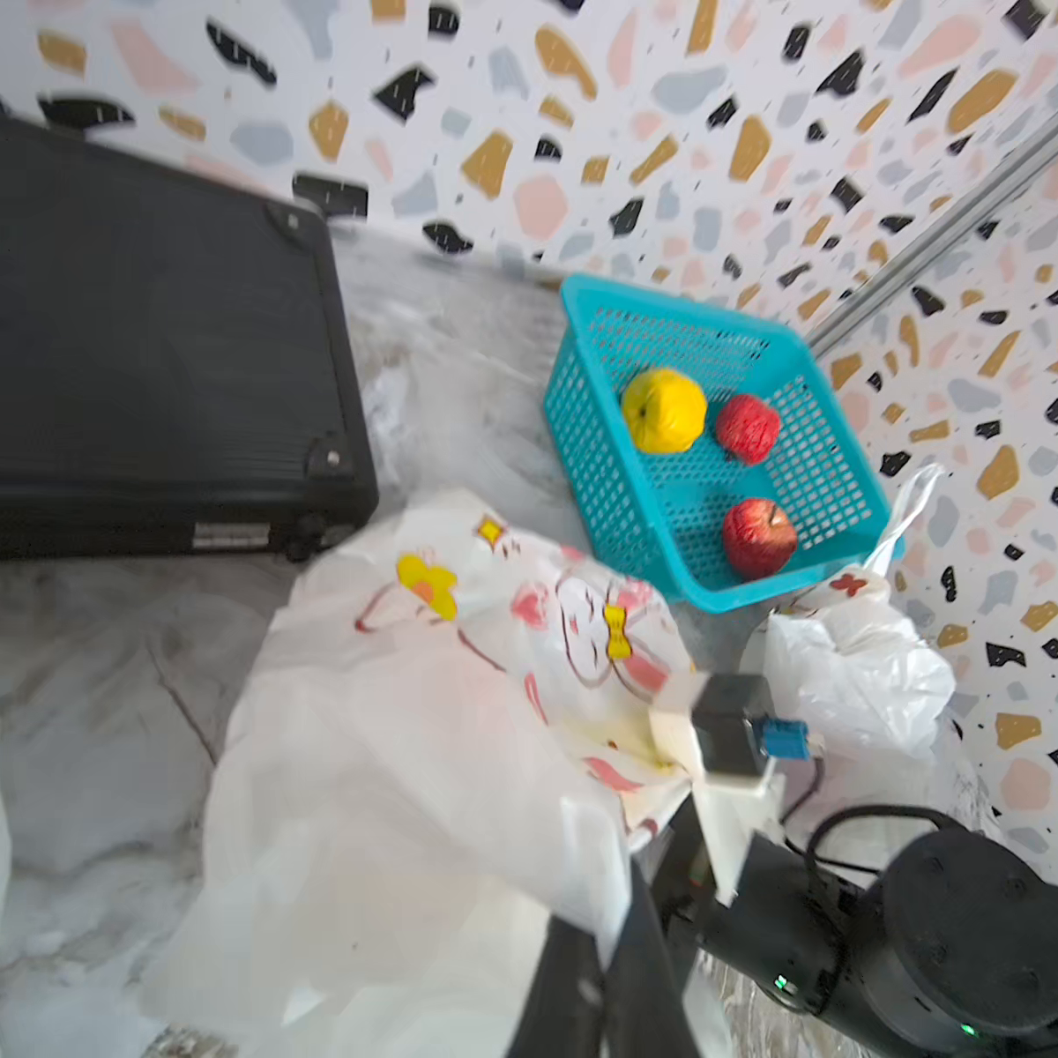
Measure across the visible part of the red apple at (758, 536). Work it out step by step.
Actual size ≈ 6.6 cm
Edges: (726, 554), (789, 520)
Size in pixels = sqrt((789 - 726)^2 + (554 - 520)^2) = 72 px
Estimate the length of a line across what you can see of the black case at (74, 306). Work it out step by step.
Actual size ≈ 20.2 cm
Edges: (74, 133), (74, 554)
Size in pixels = 554 - 133 = 421 px
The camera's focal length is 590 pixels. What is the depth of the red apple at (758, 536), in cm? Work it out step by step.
Depth = focal length * actual size / size in pixels = 590 * 6.6 / 72 = 54.1 cm
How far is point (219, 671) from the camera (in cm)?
29.8
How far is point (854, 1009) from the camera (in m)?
0.241
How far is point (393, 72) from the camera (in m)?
0.394
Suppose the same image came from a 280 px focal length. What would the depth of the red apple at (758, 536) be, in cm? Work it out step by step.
Depth = focal length * actual size / size in pixels = 280 * 6.6 / 72 = 25.7 cm
